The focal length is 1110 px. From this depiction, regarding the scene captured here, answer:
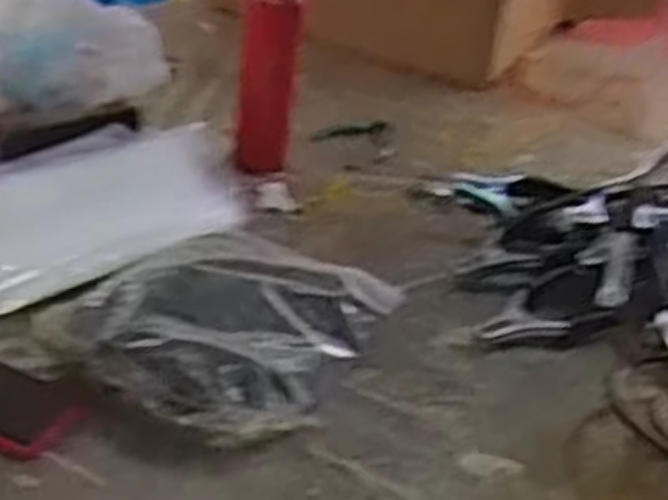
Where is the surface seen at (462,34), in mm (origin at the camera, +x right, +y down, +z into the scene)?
(183, -308, 1623)

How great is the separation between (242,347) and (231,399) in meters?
0.053

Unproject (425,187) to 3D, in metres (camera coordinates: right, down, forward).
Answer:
(0.102, -0.070, 1.270)

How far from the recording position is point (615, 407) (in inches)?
35.66

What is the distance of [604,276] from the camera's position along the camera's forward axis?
1109 millimetres

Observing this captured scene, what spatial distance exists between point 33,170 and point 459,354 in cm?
45.3

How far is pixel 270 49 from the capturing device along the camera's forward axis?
123.4cm

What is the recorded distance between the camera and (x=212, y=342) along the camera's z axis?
88.0cm

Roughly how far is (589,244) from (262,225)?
0.339 metres

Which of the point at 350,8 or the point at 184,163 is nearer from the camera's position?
the point at 184,163

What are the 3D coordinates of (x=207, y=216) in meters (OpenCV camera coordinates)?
(-0.128, -0.033, 1.122)

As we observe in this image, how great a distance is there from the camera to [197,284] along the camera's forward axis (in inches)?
36.56

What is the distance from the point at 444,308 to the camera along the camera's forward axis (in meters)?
1.101

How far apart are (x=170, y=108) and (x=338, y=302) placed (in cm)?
55.8

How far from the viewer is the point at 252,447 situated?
2.793 feet

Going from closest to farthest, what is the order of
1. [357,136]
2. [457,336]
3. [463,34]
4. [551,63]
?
[457,336] → [357,136] → [463,34] → [551,63]

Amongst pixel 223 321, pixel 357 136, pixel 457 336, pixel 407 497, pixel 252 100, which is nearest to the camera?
pixel 407 497

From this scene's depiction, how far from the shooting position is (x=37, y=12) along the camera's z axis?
1.174 m

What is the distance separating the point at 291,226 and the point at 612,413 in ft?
1.400

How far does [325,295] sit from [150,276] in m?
0.156

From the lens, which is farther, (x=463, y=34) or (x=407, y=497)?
(x=463, y=34)

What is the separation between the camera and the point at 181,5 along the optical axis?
1.783 m

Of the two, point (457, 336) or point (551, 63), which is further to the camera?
point (551, 63)
